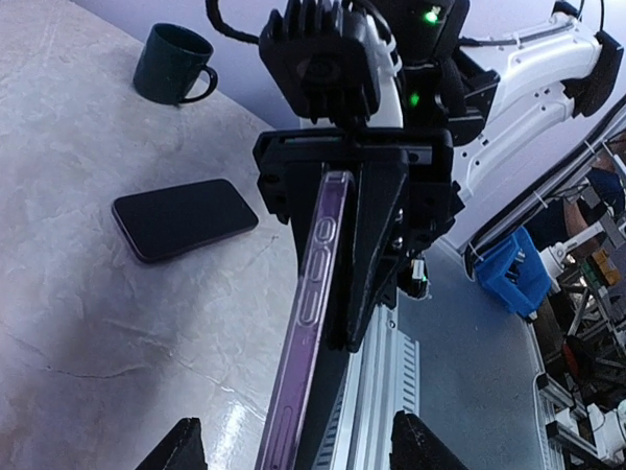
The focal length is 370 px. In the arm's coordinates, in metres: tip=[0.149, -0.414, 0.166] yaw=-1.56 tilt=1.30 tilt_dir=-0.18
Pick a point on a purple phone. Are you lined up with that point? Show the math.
Purple phone: pixel (282, 433)
Where the gripper would land, going straight down: (297, 434)
Error right in the picture ≈ -0.004 m
Error up in the picture ≈ 0.000 m
Picture right, in the arm's axes = (cos(yaw), sin(yaw)) = (cos(-1.56), sin(-1.56)) = (0.011, -1.000)
Picture up, in the arm's axes = (-sin(yaw), cos(yaw)) = (1.000, 0.011)
Move = error right * picture right + error up * picture up = -0.004 * (0.011, -1.000) + 0.000 * (1.000, 0.011) = (0.000, 0.004) m
New position = tip + move = (0.149, -0.414) + (0.000, 0.004) = (0.149, -0.410) m
Length of the move = sqrt(0.000^2 + 0.004^2) = 0.004 m
Lined up (within 0.02 m)? 0.004 < 0.02, so yes
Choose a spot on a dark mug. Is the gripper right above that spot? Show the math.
Dark mug: pixel (174, 56)
Where the gripper would land, going straight down: (297, 434)
Error right in the picture ≈ -0.115 m
Error up in the picture ≈ 0.417 m
Picture right, in the arm's axes = (cos(yaw), sin(yaw)) = (cos(-1.56), sin(-1.56)) = (0.011, -1.000)
Picture up, in the arm's axes = (-sin(yaw), cos(yaw)) = (1.000, 0.011)
Move = error right * picture right + error up * picture up = -0.115 * (0.011, -1.000) + 0.417 * (1.000, 0.011) = (0.416, 0.120) m
New position = tip + move = (0.149, -0.414) + (0.416, 0.120) = (0.565, -0.294) m
Length of the move = sqrt(0.416^2 + 0.120^2) = 0.433 m
Lined up (within 0.02 m)? 0.433 >= 0.02, so no
